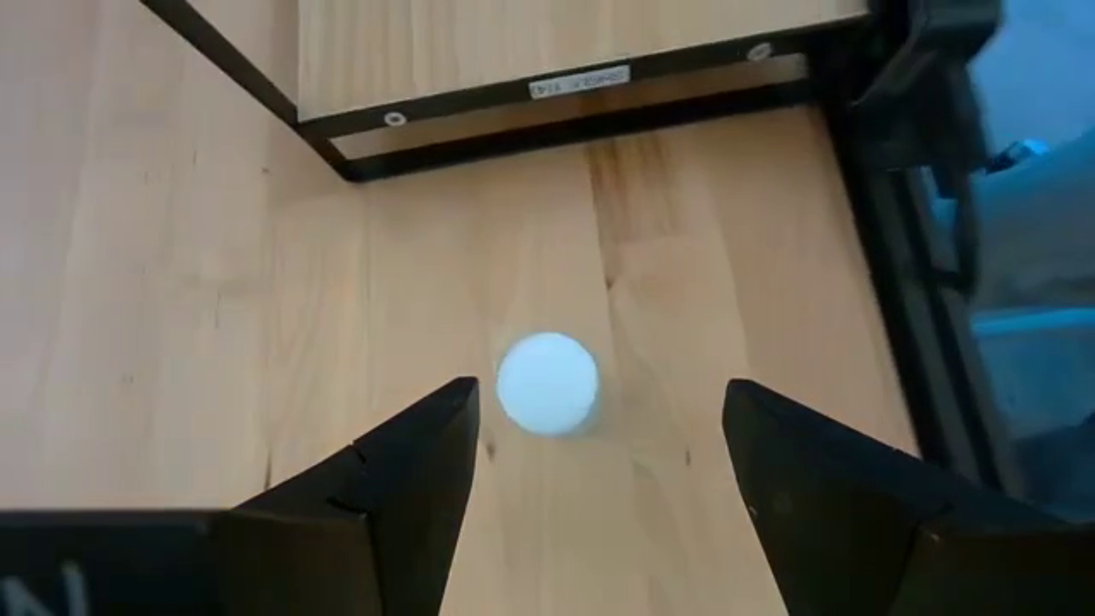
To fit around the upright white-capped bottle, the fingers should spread 0.03 m.
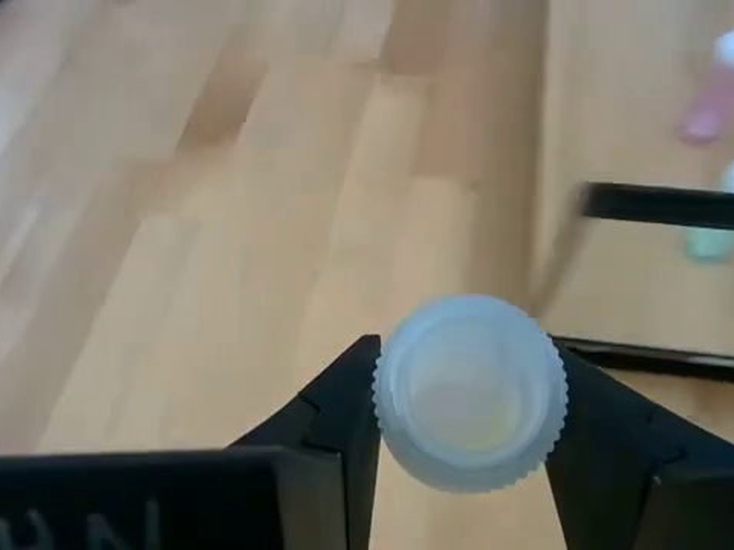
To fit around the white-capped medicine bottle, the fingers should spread 0.03 m.
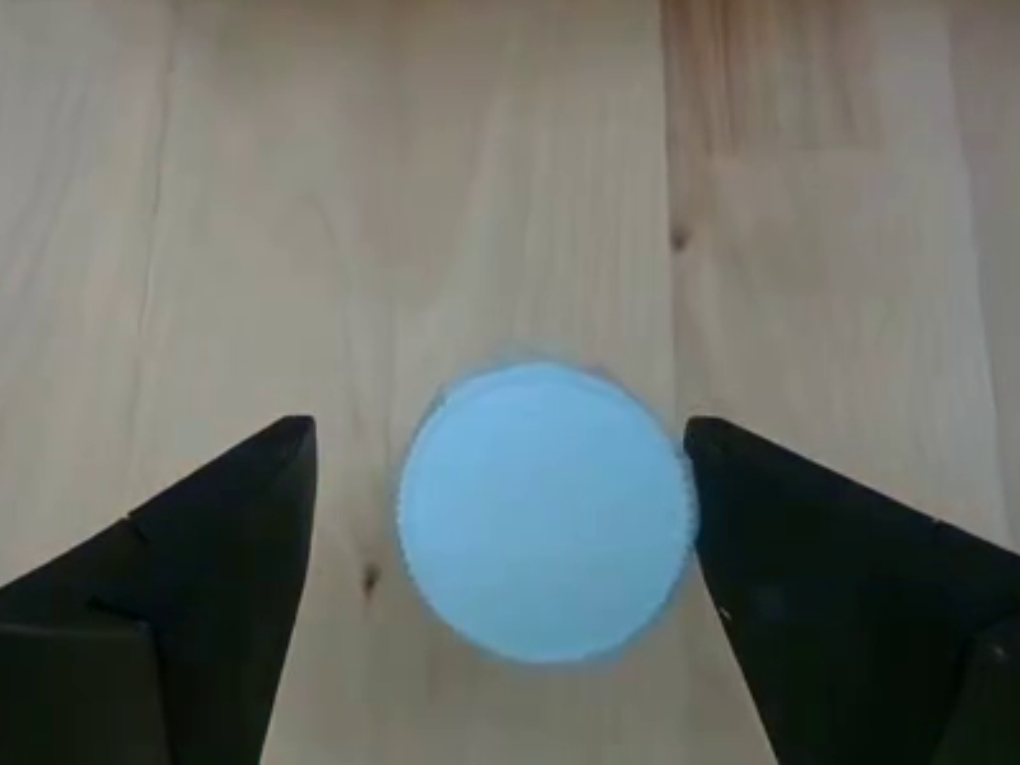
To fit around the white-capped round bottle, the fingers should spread 0.03 m.
